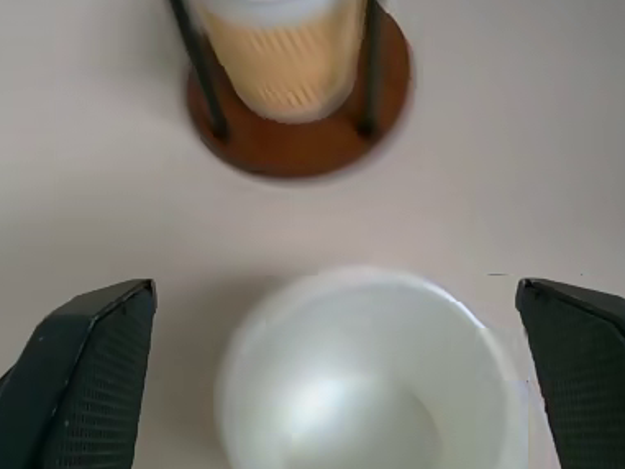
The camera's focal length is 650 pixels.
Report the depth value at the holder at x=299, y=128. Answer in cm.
28.5
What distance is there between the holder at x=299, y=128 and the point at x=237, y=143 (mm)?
28
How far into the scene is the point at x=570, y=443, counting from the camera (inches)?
3.5
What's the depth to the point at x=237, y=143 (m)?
0.284
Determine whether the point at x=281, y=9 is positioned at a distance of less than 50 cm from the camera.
Yes
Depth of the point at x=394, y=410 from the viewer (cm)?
23.2
